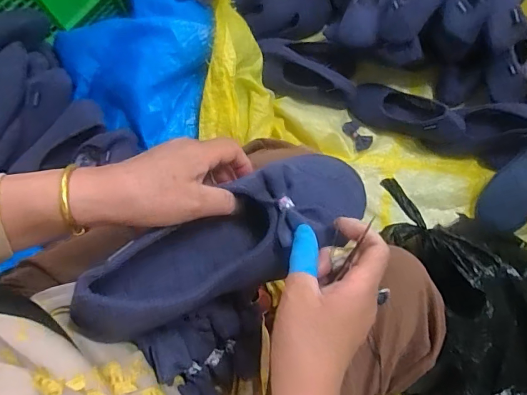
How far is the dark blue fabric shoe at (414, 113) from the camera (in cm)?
87.9
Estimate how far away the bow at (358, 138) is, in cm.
92.0
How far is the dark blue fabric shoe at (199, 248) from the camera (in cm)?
33.1
